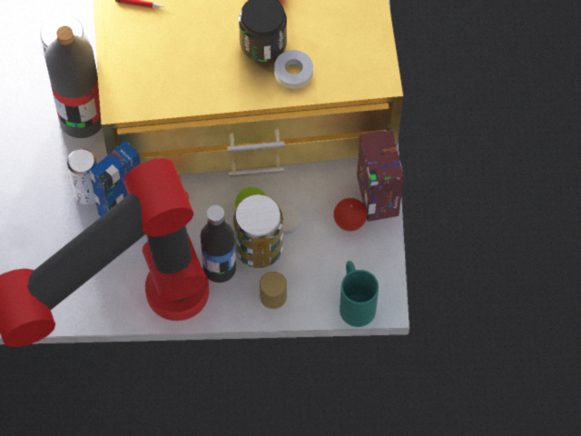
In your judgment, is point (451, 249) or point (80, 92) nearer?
point (80, 92)

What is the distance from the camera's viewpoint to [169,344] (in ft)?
14.29

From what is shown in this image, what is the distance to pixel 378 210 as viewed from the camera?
342.7 centimetres

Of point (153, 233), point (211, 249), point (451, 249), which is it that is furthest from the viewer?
point (451, 249)

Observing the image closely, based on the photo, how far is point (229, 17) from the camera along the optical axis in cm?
339.7

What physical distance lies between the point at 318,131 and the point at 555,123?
4.464ft

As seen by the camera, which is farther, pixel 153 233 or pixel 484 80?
pixel 484 80

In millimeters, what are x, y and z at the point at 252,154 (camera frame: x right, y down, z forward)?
(-69, -116, 3444)

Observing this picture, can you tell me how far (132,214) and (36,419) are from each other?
1396 mm

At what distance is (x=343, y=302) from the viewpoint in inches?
130.32

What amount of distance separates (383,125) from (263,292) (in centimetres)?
37.4

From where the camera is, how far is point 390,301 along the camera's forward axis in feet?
11.14

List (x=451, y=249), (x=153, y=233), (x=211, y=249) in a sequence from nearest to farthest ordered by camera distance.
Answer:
(x=153, y=233) → (x=211, y=249) → (x=451, y=249)

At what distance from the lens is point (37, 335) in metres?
3.01

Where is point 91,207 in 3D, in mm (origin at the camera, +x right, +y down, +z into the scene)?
(-369, -19, 3475)

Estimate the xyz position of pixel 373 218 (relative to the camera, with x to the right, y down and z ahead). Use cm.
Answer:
(15.3, 0.1, 345.6)

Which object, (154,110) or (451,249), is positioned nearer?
(154,110)

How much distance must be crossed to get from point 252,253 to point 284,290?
8.9cm

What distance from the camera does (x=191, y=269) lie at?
10.660 feet

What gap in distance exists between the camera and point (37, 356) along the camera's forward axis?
4.34m

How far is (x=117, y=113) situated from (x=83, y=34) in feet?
1.13

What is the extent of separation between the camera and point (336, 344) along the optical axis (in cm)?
435.6

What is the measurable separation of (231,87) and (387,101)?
27.9 centimetres
